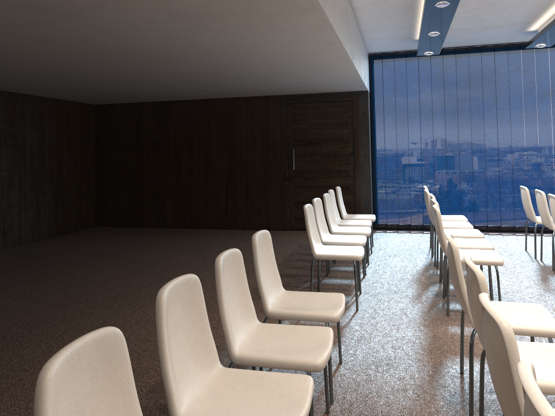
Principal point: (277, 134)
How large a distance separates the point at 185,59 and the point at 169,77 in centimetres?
127

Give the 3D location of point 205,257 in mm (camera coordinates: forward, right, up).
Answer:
(6465, -985, -1673)

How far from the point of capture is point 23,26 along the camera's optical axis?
3.82 meters

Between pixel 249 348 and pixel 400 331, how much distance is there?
1834 millimetres

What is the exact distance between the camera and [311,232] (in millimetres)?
4630

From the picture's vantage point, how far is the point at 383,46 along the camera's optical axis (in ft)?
26.1

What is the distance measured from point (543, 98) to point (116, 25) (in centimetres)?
689

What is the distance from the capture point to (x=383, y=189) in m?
8.39

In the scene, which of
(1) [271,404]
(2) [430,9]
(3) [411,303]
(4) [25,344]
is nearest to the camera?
(1) [271,404]

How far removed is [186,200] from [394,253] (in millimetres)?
4215

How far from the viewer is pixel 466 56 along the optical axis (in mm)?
8116

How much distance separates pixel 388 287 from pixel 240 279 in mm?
2770

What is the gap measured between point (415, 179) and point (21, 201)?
656 centimetres

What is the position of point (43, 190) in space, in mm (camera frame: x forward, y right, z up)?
(8152, -4023, -957)

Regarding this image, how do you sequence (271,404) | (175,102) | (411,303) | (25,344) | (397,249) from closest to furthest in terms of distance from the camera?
(271,404) → (25,344) → (411,303) → (397,249) → (175,102)

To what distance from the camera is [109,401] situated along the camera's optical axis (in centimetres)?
138

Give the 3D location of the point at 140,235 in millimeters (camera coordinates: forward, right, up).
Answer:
(8391, -2427, -1779)

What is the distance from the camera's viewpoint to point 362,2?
18.3 feet

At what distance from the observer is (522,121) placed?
786 centimetres

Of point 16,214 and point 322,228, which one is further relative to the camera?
point 16,214

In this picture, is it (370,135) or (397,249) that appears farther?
(370,135)

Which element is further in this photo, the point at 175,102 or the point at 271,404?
the point at 175,102

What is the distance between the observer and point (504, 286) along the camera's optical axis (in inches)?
190
